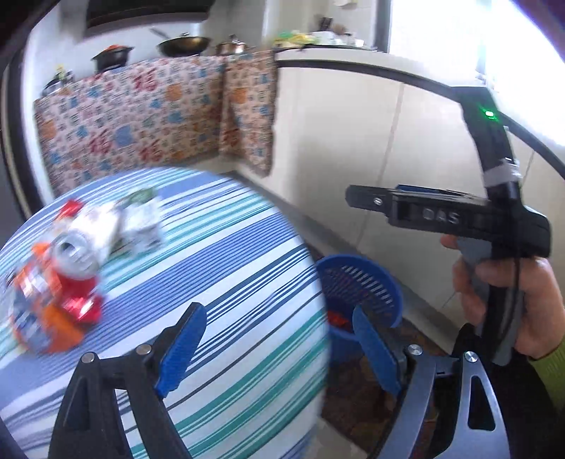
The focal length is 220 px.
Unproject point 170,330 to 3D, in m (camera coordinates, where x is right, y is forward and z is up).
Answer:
(-0.048, 0.082, -0.038)

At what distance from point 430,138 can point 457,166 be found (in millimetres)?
102

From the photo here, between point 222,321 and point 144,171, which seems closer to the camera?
point 222,321

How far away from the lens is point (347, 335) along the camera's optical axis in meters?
0.370

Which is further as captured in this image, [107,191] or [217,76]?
[217,76]

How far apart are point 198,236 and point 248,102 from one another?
0.845 m

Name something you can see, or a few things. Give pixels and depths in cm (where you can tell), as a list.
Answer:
- crushed red can [76, 268]
- striped tablecloth [230, 282]: 20.5 cm
- orange wrapper [35, 318]

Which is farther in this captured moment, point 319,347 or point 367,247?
point 367,247

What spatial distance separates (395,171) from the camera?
54.6 cm

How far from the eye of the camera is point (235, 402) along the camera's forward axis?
0.397 ft

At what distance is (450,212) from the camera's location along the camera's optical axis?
0.108 metres

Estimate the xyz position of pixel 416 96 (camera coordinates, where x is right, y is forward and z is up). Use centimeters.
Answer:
(36.4, 38.6, 38.9)

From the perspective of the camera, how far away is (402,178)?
54.0cm

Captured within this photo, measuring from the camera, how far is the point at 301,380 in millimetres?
139

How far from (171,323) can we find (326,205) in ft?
2.444

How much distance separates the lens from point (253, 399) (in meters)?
0.125

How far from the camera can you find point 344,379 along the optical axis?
51.2cm

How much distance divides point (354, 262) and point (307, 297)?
386mm
